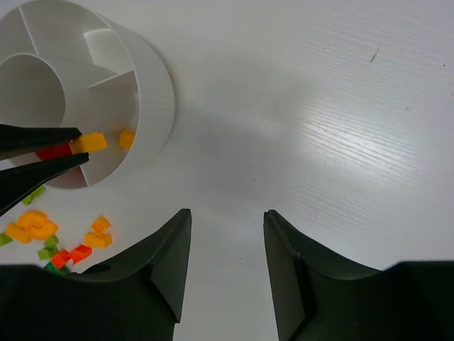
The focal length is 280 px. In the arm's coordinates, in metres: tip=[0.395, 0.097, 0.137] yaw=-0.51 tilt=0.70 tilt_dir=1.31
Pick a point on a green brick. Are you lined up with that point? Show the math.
Green brick: at (5, 239)
Going straight down, the gripper lands at: (257, 168)
Gap right in the image ≈ -0.338 m
Gap up in the image ≈ -0.105 m
Image right, in the arm's axes = (cos(yaw), sin(yaw)) = (cos(-0.51), sin(-0.51)) = (0.873, -0.488)
Image up, in the arm's axes = (-sin(yaw), cos(yaw)) = (0.488, 0.873)
Move = gap right × image right + gap up × image up = -0.338 × (0.873, -0.488) + (-0.105) × (0.488, 0.873) = (-0.346, 0.073) m
Target = tip + move = (0.395, 0.097) + (-0.346, 0.073) = (0.049, 0.170) m
Length of the move = √((-0.346)² + 0.073²) = 0.354 m
Lined up (within 0.02 m)? 0.354 ≥ 0.02, so no
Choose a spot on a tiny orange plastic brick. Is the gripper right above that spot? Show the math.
Tiny orange plastic brick: at (92, 142)
Going straight down, the gripper lands at: (257, 168)
Gap right in the image ≈ -0.091 m
Gap up in the image ≈ 0.036 m
Image right, in the arm's axes = (cos(yaw), sin(yaw)) = (cos(-0.51), sin(-0.51)) = (0.873, -0.488)
Image up, in the arm's axes = (-sin(yaw), cos(yaw)) = (0.488, 0.873)
Move = gap right × image right + gap up × image up = -0.091 × (0.873, -0.488) + 0.036 × (0.488, 0.873) = (-0.062, 0.076) m
Target = tip + move = (0.395, 0.097) + (-0.062, 0.076) = (0.333, 0.173) m
Length of the move = √((-0.062)² + 0.076²) = 0.098 m
Lined up (within 0.02 m)? 0.098 ≥ 0.02, so no
